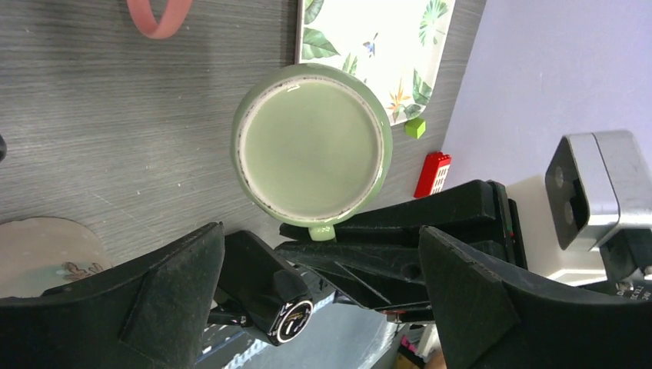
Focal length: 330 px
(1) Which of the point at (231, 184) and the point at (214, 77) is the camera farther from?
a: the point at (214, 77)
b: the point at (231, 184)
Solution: b
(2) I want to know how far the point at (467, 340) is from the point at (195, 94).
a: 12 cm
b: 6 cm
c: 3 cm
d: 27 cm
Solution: d
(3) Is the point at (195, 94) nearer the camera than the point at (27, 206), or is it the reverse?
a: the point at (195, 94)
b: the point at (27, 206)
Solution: b
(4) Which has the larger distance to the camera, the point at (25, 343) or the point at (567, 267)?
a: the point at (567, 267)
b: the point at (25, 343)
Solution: a
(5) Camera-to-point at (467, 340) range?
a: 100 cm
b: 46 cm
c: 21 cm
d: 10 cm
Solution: d
